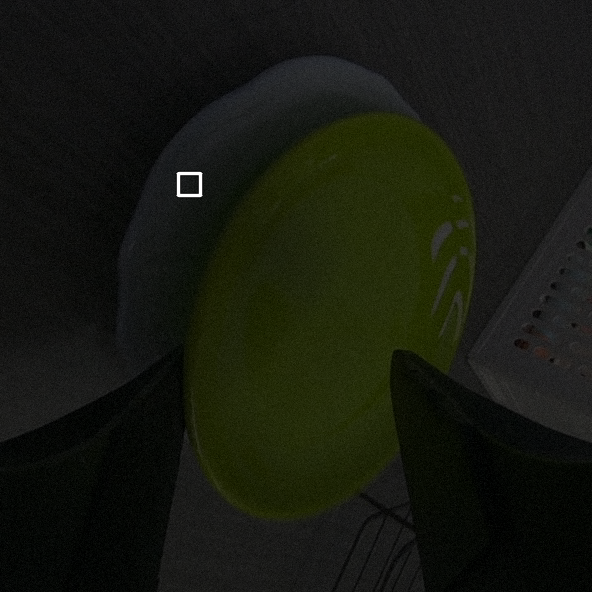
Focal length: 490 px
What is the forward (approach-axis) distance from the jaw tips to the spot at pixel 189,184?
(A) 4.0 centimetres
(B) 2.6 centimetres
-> B
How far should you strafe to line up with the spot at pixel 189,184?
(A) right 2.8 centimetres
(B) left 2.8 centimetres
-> B
